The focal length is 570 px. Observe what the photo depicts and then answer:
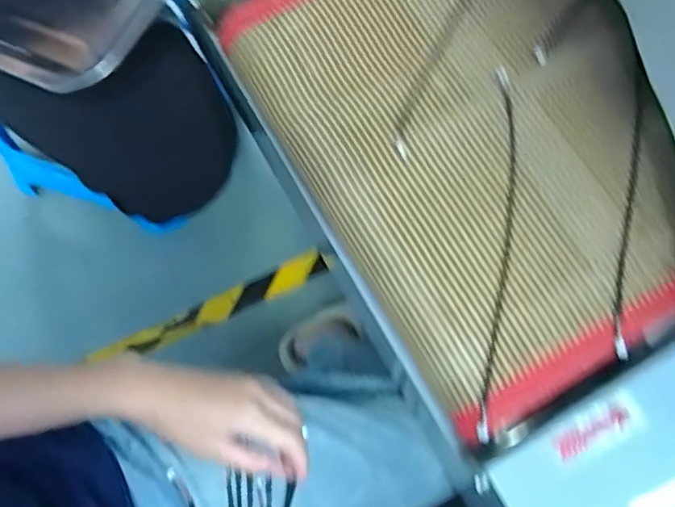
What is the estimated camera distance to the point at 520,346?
0.411 metres

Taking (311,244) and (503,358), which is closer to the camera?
(503,358)

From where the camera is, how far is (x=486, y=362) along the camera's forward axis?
1.342ft

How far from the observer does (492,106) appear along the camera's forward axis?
468mm

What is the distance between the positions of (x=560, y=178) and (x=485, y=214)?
0.069 meters

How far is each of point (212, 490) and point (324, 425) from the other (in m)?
0.113

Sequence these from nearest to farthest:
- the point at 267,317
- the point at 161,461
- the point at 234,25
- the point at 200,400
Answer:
the point at 200,400, the point at 161,461, the point at 234,25, the point at 267,317

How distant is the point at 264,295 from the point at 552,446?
2.290 ft

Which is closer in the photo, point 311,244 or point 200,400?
point 200,400

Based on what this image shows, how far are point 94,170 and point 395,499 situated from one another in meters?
0.435

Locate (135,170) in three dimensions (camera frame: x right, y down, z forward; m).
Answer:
(-0.207, -0.085, 0.587)

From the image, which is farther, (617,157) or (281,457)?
(617,157)

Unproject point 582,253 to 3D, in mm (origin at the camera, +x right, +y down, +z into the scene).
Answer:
(186, 0, 435)

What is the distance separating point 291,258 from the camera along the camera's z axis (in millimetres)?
1052

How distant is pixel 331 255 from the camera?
1.036m

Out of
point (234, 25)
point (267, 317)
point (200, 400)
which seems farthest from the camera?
point (267, 317)

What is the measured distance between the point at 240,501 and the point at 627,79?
47.0cm

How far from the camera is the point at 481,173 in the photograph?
1.490 feet

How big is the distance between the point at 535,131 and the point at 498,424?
0.232 m

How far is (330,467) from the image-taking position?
495 millimetres

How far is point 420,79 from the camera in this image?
472mm

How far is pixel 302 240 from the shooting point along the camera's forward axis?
1.062 m

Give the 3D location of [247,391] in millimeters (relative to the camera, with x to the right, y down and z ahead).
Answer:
(-63, 96, 399)
